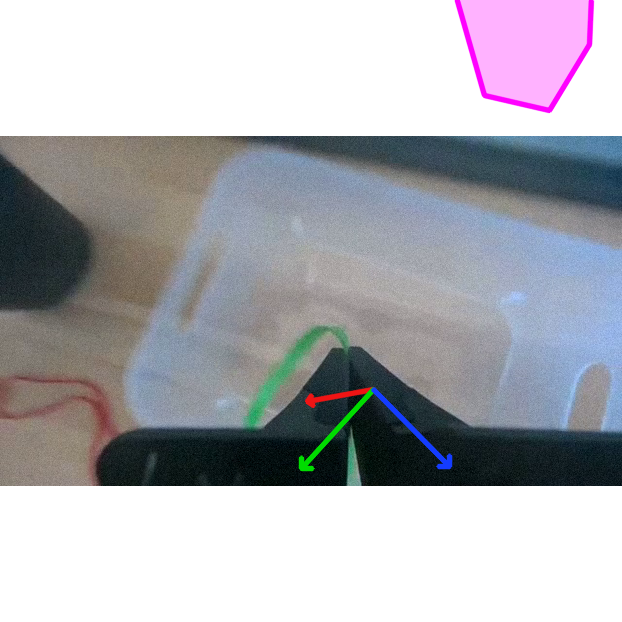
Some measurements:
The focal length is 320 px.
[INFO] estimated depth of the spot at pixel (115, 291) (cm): 22.5
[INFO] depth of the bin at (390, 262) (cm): 20.9
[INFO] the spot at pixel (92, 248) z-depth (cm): 23.1
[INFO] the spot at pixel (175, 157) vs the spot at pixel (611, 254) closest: spot at pixel (611, 254)
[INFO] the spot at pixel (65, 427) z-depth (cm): 21.2
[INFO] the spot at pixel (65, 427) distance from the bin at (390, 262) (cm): 24.6
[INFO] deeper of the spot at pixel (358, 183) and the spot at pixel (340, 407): spot at pixel (358, 183)
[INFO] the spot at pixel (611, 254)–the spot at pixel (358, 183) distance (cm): 16.7
